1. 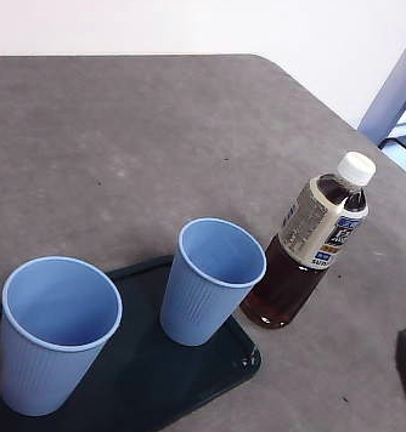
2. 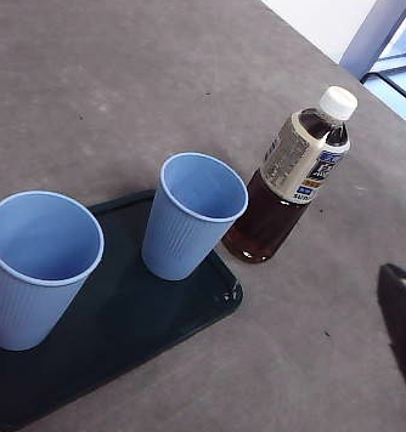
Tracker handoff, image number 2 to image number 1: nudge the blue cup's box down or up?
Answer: Down
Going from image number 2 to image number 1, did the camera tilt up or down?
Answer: Up
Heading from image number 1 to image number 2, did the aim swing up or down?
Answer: Down
